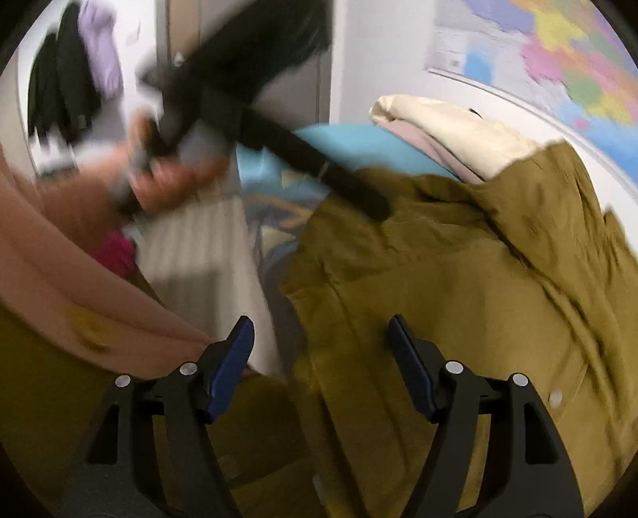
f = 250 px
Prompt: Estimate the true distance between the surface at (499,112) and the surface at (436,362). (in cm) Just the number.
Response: 66.0

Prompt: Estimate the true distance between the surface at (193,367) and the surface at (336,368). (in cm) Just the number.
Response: 6.9

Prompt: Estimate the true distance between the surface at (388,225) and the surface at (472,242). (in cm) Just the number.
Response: 8.0

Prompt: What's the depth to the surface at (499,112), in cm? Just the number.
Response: 40.6

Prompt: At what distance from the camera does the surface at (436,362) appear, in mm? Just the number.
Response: 76

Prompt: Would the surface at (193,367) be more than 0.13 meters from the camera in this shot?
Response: No.

